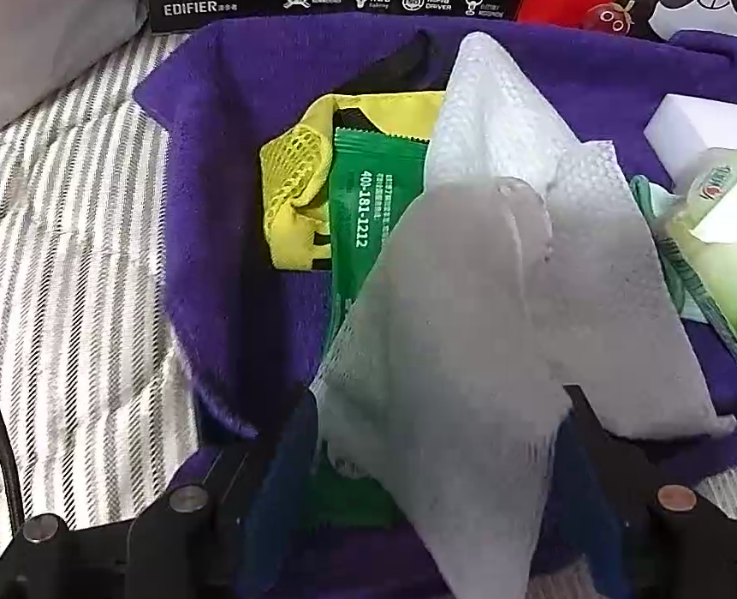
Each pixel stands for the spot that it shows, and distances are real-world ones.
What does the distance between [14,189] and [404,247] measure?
0.180 m

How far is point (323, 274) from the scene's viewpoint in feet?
0.586

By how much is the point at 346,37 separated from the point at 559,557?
21.0cm

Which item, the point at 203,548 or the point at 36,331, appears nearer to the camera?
the point at 203,548

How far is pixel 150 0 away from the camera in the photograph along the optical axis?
224 mm

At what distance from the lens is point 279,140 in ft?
0.597

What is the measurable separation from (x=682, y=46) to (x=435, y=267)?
25.4 cm

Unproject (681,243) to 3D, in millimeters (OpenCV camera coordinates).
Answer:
(114, -19, 167)

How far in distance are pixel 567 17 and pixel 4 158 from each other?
1.008 ft

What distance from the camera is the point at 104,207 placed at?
19.0cm

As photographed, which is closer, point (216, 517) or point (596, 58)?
point (216, 517)

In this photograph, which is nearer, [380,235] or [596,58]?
[380,235]

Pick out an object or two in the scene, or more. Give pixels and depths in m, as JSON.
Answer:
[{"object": "white tissue", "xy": [484, 353], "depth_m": 0.119}]

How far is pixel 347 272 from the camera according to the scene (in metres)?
0.160

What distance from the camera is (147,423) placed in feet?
0.503

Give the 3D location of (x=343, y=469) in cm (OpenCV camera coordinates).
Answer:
(-0.8, 4.7, 14.0)

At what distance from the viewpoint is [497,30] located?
21.7 centimetres

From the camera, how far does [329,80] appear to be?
20.3cm
